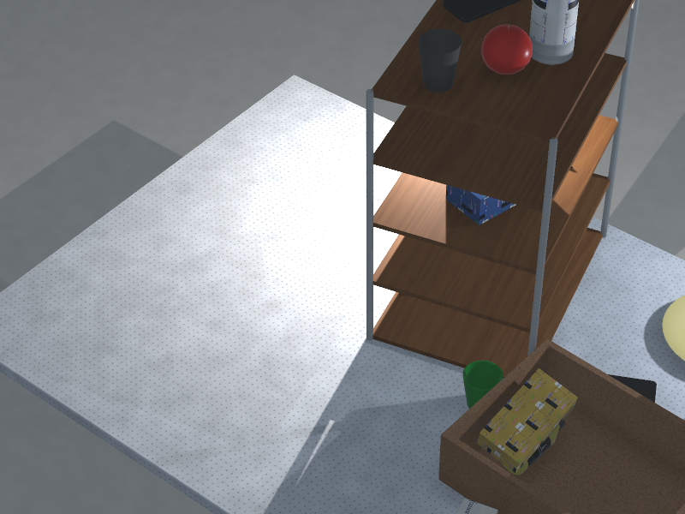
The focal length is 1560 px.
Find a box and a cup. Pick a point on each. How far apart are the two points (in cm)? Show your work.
Box: at (527, 421), depth ≈ 267.6 cm
Cup: at (438, 58), depth ≈ 250.4 cm
Offset in the image plane ≈ 62.2 cm
Depth offset = 267.6 − 250.4 = 17.2 cm
Straight-line distance = √(offset in the image plane² + depth offset²) = √(62.2² + 17.2²) = 64.5 cm
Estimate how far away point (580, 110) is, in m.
2.756
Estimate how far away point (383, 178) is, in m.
3.307
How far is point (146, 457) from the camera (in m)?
2.757
